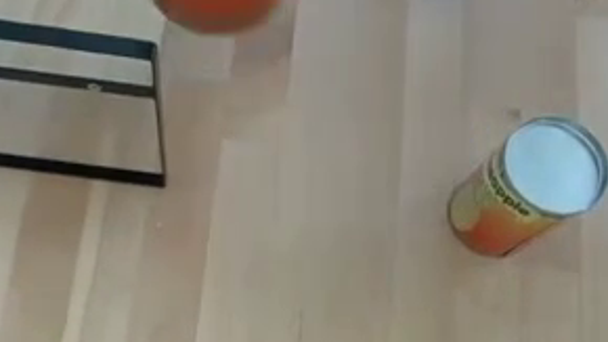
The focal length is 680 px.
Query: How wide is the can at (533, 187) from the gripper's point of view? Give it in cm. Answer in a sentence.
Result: Edge to edge, the can at (533, 187) spans 5.9 cm.
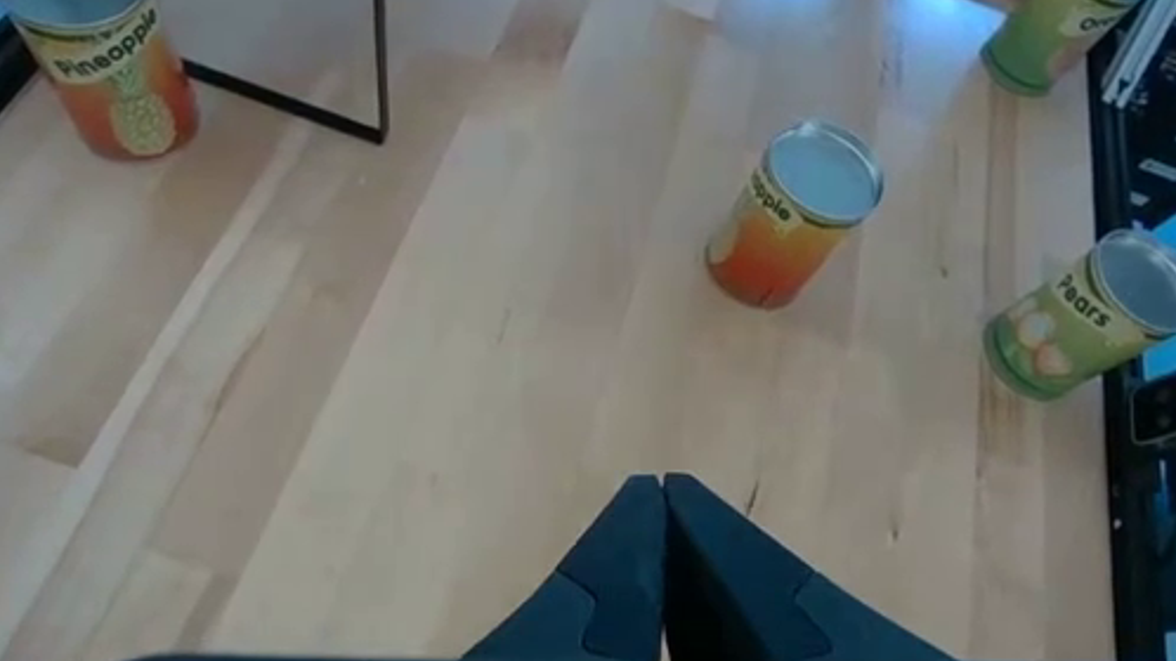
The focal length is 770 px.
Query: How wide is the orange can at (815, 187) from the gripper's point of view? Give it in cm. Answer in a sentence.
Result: Edge to edge, the orange can at (815, 187) spans 6.0 cm.
